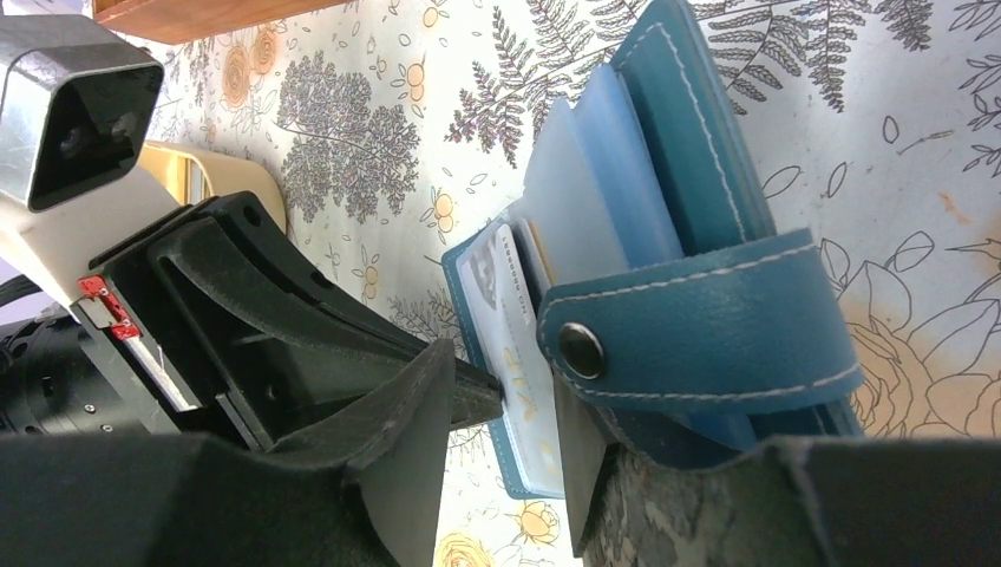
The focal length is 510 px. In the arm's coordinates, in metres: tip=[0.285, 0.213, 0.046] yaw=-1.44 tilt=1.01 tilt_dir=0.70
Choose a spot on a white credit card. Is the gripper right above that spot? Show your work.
White credit card: pixel (491, 274)
Going straight down, the gripper lands at: (531, 345)
Error right in the picture ≈ -0.018 m
Error up in the picture ≈ 0.022 m
Picture right, in the arm's axes = (cos(yaw), sin(yaw)) = (cos(-1.44), sin(-1.44)) = (0.130, -0.991)
Picture up, in the arm's axes = (-sin(yaw), cos(yaw)) = (0.991, 0.130)
Move = error right · picture right + error up · picture up = -0.018 · (0.130, -0.991) + 0.022 · (0.991, 0.130) = (0.019, 0.021) m
Goal = tip + move = (0.285, 0.213) + (0.019, 0.021) = (0.304, 0.234) m
Distance to move = √(0.019² + 0.021²) = 0.028 m
Lined up (within 0.02 m)? 0.028 ≥ 0.02, so no
